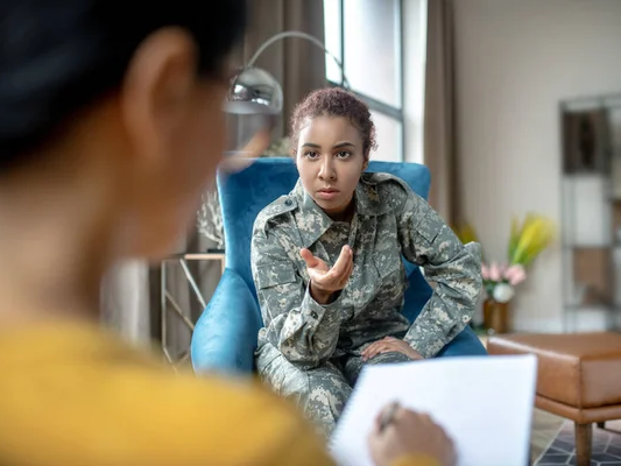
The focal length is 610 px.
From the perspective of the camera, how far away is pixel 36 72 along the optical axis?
28 cm

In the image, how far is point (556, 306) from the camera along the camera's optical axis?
15.1 ft

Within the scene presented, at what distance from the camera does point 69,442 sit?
0.24 m

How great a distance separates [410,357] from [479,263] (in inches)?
12.2

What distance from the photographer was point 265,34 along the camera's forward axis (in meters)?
2.93

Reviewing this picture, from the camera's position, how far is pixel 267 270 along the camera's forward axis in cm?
133

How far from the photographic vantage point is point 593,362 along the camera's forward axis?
69.8 inches

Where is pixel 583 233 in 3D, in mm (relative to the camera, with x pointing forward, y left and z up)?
(4483, -2006, -4)

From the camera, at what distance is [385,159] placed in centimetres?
456

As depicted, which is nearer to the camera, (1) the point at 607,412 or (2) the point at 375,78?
(1) the point at 607,412

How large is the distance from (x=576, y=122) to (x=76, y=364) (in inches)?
182

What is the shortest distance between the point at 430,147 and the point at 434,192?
0.34 m

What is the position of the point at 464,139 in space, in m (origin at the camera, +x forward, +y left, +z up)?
(5.03, -1.27, 0.77)

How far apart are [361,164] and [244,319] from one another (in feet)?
1.45

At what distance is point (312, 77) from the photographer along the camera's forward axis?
3270 mm

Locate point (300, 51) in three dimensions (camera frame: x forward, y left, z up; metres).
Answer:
(3.19, 0.05, 0.94)

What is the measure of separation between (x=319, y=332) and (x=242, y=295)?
1.33 feet

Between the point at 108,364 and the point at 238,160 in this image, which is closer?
the point at 108,364

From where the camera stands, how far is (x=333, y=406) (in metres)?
1.13

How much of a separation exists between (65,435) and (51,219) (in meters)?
0.10

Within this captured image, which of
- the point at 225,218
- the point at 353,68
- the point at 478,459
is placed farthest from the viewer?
the point at 353,68

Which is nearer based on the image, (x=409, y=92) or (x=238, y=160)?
(x=238, y=160)

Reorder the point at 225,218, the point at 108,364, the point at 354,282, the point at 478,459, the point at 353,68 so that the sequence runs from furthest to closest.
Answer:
the point at 353,68 > the point at 225,218 > the point at 354,282 > the point at 478,459 > the point at 108,364
